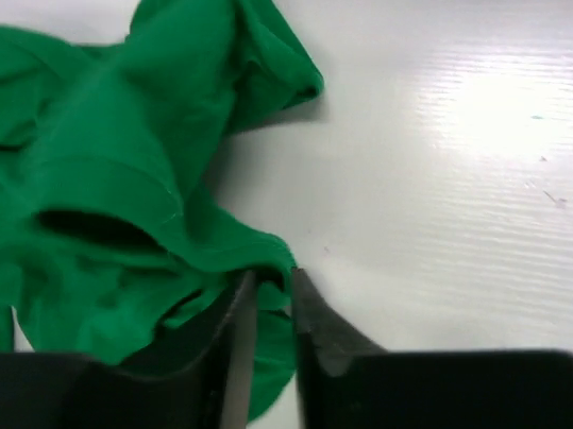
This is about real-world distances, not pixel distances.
Operator: Give an estimate of the distance between the spot at x=178, y=93 and the spot at x=512, y=273. Reply in plain English.
Robot: The estimated distance from the spot at x=512, y=273 to the spot at x=178, y=93 is 19.8 centimetres.
Operator: Give an estimate of the distance between the spot at x=15, y=313 and the spot at x=459, y=198. Reply in plain English.
Robot: The estimated distance from the spot at x=459, y=198 to the spot at x=15, y=313 is 34.1 centimetres.
Operator: Give an estimate of the distance between the spot at x=432, y=314 and the spot at x=147, y=363. Reply in plain English.
Robot: The estimated distance from the spot at x=147, y=363 to the spot at x=432, y=314 is 19.3 centimetres.
Operator: is the spot at x=147, y=363 nearer to camera compared to the spot at x=178, y=93
Answer yes or no.
Robot: yes
Operator: Which is nearest the camera out of the spot at x=15, y=313 and the spot at x=512, y=273? Reply in plain English.
Robot: Measured from the camera, the closer of the spot at x=15, y=313 and the spot at x=512, y=273 is the spot at x=512, y=273.
Operator: Under 10 centimetres from the camera, the spot at x=459, y=198? Answer yes or no.
Robot: no
Operator: Is the spot at x=432, y=314 less than 10 centimetres away from where the picture was taken? Answer yes or no.
Robot: no
Operator: Camera distance of the spot at x=436, y=245? Reply in plain English.
Robot: The camera is separated from the spot at x=436, y=245 by 23.1 centimetres.
